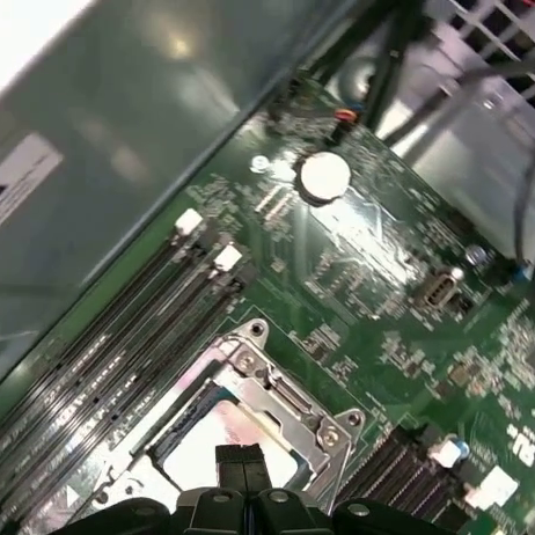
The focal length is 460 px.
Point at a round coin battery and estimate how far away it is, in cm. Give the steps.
Location: (322, 175)
Edges: (320, 205), (327, 152)
Span in pixels = √((327 - 320)² + (205 - 152)²) = 53 px
True span ≈ 2.2 cm
Depth = focal length · true span / span in pixels = 460 · 2.2 / 53 = 19.1 cm
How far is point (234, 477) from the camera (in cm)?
12.6
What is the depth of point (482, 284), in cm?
19.7
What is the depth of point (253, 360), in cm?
18.5
